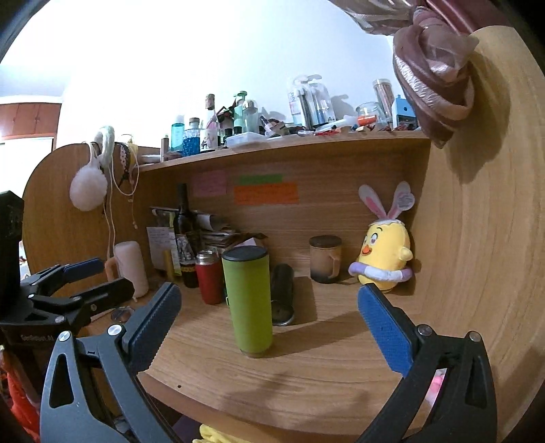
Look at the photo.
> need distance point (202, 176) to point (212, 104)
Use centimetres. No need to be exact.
roughly 29 centimetres
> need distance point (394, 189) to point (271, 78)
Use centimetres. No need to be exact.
roughly 52 centimetres
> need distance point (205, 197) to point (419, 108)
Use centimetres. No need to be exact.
roughly 68 centimetres
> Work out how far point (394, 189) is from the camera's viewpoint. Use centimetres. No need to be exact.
roughly 51 centimetres
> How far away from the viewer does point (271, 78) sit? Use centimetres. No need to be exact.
roughly 57 centimetres
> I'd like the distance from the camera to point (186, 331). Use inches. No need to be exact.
roughly 14 inches
